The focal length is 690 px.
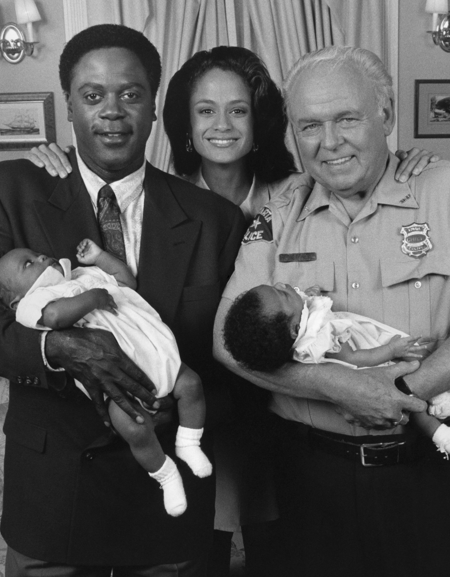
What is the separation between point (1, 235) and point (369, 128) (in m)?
0.96

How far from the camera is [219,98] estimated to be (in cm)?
243

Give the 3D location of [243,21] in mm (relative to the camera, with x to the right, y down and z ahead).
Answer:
(150, -2131, 5497)

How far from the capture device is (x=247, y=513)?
2.30 meters

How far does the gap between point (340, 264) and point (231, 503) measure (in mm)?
969

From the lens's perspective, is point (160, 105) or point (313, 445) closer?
point (313, 445)

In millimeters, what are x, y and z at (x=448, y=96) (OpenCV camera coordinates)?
(1881, -1620, 5773)

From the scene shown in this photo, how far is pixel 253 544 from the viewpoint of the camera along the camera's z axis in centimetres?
259

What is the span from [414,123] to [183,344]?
4.59m

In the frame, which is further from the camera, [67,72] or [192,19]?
[192,19]

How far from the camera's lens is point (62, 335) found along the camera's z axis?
1.56 m

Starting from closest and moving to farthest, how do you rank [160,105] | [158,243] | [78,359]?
[78,359] → [158,243] → [160,105]

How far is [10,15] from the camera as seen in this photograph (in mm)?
5607

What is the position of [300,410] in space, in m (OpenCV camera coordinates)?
(0.20, 0.32, 1.79)

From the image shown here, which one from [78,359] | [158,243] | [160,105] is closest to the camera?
[78,359]

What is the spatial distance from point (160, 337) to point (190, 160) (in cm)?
112

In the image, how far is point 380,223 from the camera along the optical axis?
1811 millimetres

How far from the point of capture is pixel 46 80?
5658 millimetres

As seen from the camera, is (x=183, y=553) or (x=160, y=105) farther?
(x=160, y=105)

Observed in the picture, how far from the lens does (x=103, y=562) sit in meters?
1.66

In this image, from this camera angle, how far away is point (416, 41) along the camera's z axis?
5699mm

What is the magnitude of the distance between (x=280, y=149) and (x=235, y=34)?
10.7 feet

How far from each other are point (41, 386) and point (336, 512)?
803 mm
